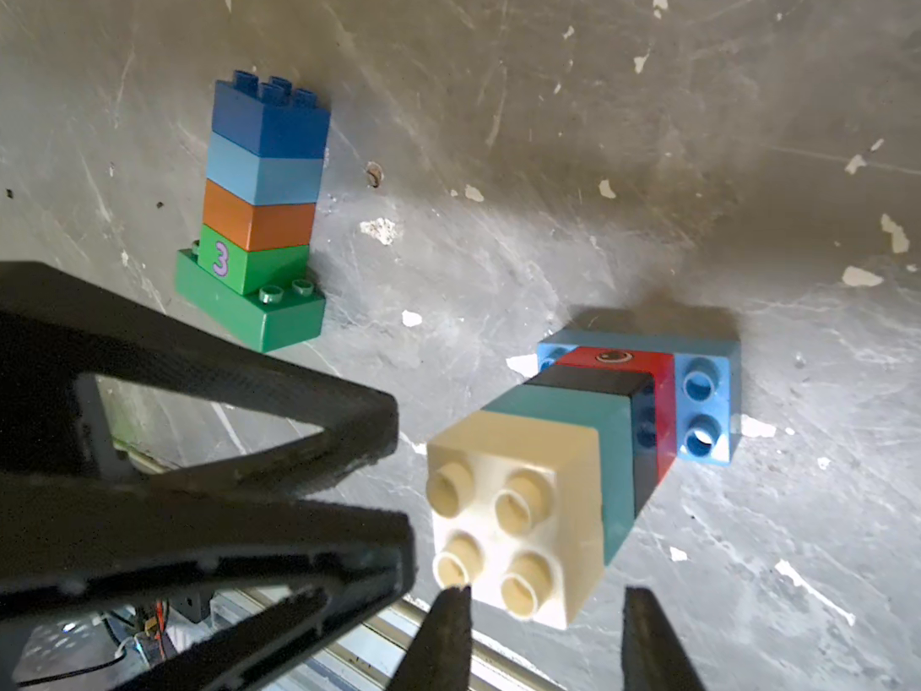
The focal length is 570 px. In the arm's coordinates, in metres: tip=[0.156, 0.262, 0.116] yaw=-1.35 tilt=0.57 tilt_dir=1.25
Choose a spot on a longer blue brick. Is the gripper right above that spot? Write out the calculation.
Longer blue brick: at (264, 181)
Spot straight below the gripper: (584, 555)
Gap right in the picture ≈ -0.169 m
Gap up in the picture ≈ 0.067 m
Picture right, in the arm's axes = (cos(yaw), sin(yaw)) = (cos(-1.35), sin(-1.35)) = (0.219, -0.976)
Picture up, in the arm's axes = (-sin(yaw), cos(yaw)) = (0.976, 0.219)
Move = gap right × picture right + gap up × picture up = -0.169 × (0.219, -0.976) + 0.067 × (0.976, 0.219) = (0.028, 0.180) m
Goal = tip + move = (0.156, 0.262) + (0.028, 0.180) = (0.184, 0.442) m
Length of the move = √(0.028² + 0.180²) = 0.182 m
Lined up (within 0.02 m)? 0.182 ≥ 0.02, so no
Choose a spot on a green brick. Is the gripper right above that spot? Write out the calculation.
Green brick: at (270, 325)
Spot straight below the gripper: (584, 555)
Gap right in the picture ≈ -0.172 m
Gap up in the picture ≈ 0.010 m
Picture right, in the arm's axes = (cos(yaw), sin(yaw)) = (cos(-1.35), sin(-1.35)) = (0.219, -0.976)
Picture up, in the arm's axes = (-sin(yaw), cos(yaw)) = (0.976, 0.219)
Move = gap right × picture right + gap up × picture up = -0.172 × (0.219, -0.976) + 0.010 × (0.976, 0.219) = (-0.028, 0.170) m
Goal = tip + move = (0.156, 0.262) + (-0.028, 0.170) = (0.128, 0.432) m
Length of the move = √((-0.028)² + 0.170²) = 0.172 m
Lined up (within 0.02 m)? 0.172 ≥ 0.02, so no
